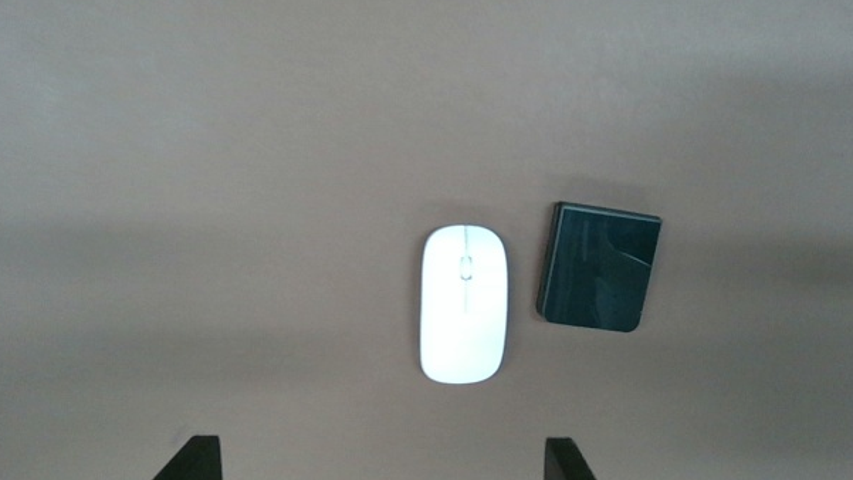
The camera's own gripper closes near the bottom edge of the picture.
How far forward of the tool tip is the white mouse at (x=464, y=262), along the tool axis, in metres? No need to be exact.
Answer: ~0.20 metres
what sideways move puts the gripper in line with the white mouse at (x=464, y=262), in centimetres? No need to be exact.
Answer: right 4 centimetres
